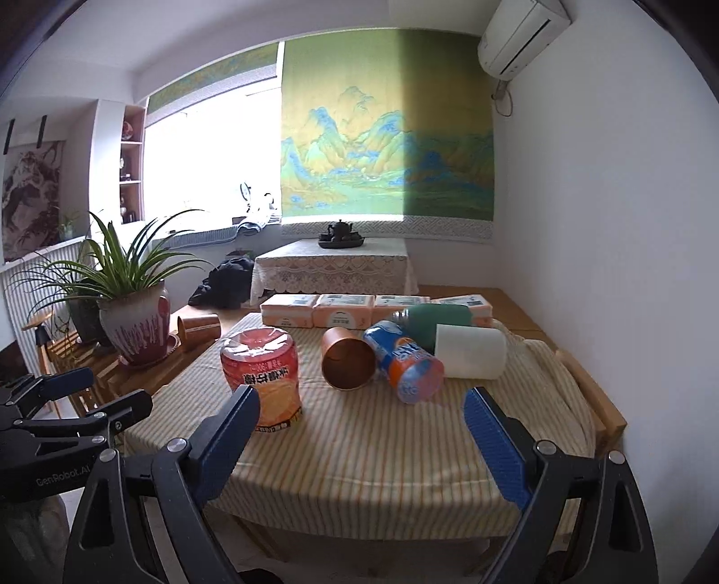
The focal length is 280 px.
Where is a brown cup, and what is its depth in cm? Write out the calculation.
Location: (348, 356)
Endpoints: (321, 358), (376, 358)
Span in pixels = 376 - 321 = 55 px
True span ≈ 7.1 cm
Depth = focal length * true span / span in pixels = 280 * 7.1 / 55 = 36.1 cm
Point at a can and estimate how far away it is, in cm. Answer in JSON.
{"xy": [405, 359], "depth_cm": 31.7}
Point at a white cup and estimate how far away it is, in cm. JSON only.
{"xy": [469, 351], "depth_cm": 33.9}
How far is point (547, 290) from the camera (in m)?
1.135
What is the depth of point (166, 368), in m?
0.421
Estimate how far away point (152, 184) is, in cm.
201.6
